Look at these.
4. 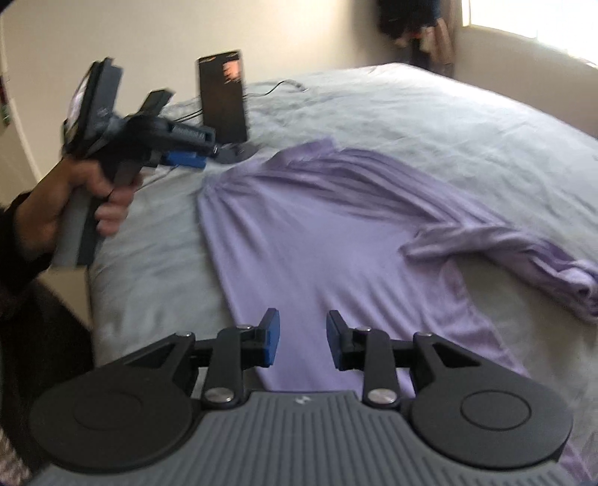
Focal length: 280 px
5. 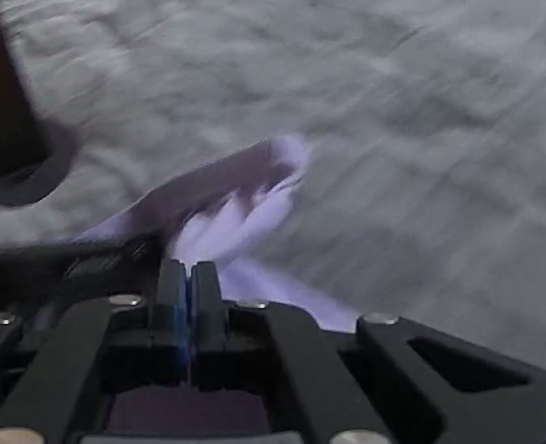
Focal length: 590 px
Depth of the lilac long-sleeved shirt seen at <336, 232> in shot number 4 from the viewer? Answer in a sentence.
The range from the camera to the lilac long-sleeved shirt seen at <336, 232> in shot number 4 is 0.270 m.
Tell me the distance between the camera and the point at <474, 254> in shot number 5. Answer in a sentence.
The point at <474, 254> in shot number 5 has a depth from the camera of 0.325 m.
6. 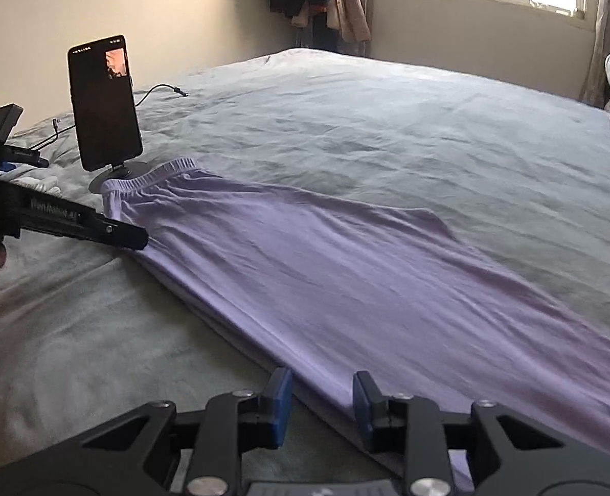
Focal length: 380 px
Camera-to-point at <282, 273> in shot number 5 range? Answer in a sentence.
From the lens, the point at <282, 273> in shot number 5 is about 0.337 m away.
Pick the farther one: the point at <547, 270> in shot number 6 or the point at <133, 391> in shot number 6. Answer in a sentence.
As for the point at <547, 270> in shot number 6 and the point at <133, 391> in shot number 6, the farther away is the point at <547, 270> in shot number 6.
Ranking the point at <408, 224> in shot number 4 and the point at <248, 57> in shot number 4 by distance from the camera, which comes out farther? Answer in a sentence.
As for the point at <408, 224> in shot number 4 and the point at <248, 57> in shot number 4, the farther away is the point at <248, 57> in shot number 4.
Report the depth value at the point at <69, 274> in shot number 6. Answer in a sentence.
The point at <69, 274> in shot number 6 has a depth from the camera of 0.271 m.
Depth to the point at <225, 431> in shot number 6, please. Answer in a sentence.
The depth of the point at <225, 431> in shot number 6 is 0.073 m.
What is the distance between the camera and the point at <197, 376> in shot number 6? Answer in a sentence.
The z-distance from the camera to the point at <197, 376> in shot number 6 is 0.188 m.
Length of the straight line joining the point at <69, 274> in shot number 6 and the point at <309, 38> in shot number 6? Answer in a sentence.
The distance of the point at <69, 274> in shot number 6 from the point at <309, 38> in shot number 6 is about 2.774 m.
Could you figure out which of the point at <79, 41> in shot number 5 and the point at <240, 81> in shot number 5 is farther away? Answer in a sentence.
Of the two, the point at <79, 41> in shot number 5 and the point at <240, 81> in shot number 5, the farther is the point at <79, 41> in shot number 5.
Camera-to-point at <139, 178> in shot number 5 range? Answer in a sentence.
The camera depth at the point at <139, 178> in shot number 5 is 0.398 m.
